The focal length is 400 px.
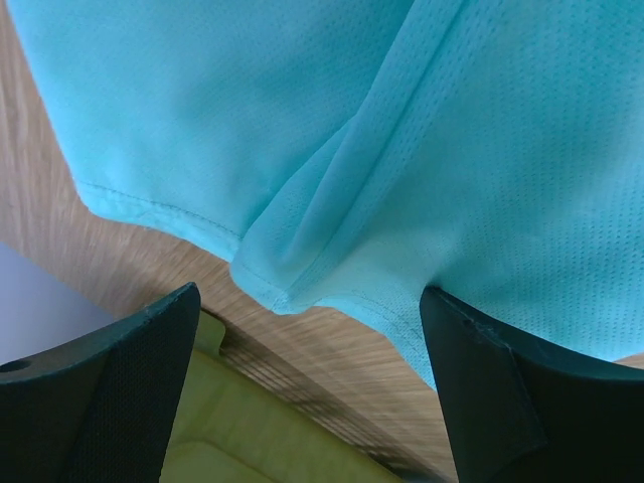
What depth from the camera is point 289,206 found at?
12.5 centimetres

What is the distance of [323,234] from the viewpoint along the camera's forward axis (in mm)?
122

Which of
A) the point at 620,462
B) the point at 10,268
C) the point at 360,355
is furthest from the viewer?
the point at 10,268

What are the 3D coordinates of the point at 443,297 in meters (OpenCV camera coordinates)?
(0.039, 0.017, 0.129)

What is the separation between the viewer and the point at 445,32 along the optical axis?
0.078 m

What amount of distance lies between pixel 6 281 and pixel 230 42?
403 millimetres

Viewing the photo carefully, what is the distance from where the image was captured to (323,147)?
0.375 ft

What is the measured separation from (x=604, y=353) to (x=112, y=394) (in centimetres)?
13.9

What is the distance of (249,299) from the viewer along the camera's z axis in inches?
8.75

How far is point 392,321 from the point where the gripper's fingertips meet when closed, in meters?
0.037

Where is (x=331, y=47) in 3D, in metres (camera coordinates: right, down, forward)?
(0.002, -0.047, 0.095)

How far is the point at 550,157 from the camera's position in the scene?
0.092 metres

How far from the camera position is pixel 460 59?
0.081 meters

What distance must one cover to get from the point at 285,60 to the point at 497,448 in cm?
10.7

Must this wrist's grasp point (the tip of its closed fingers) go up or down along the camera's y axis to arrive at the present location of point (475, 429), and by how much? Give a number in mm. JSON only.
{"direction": "down", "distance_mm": 29}

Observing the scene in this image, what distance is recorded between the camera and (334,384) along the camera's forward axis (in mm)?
267

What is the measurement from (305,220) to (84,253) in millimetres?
231

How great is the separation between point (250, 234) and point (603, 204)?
104 mm

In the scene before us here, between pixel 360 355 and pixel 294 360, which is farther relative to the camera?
pixel 294 360

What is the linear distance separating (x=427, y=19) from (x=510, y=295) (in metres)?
0.088

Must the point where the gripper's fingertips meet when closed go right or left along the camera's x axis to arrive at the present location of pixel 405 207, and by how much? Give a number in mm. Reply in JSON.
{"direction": "right", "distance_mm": 27}

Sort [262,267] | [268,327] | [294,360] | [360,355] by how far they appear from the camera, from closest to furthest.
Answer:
[262,267]
[360,355]
[268,327]
[294,360]

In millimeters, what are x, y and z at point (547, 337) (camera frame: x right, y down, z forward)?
(74, 31, 129)

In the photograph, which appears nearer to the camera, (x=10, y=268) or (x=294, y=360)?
(x=294, y=360)

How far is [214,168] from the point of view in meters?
0.139

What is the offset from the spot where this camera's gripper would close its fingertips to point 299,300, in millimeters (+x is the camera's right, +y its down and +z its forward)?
(-6, 3, 1)
